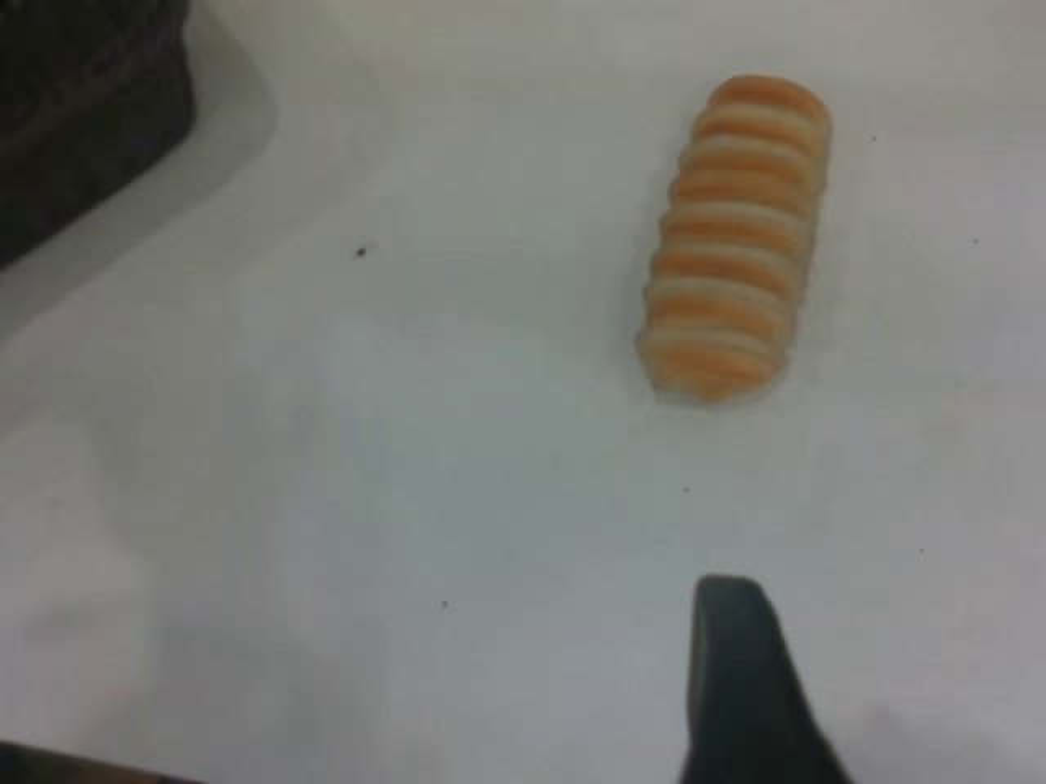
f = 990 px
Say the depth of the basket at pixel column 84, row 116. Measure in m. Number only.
0.444
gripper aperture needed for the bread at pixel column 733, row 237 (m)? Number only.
0.064
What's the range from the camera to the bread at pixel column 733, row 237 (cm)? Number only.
40.6
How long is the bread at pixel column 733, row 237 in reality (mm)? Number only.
145
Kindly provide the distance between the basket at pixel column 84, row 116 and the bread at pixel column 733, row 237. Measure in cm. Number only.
28.8
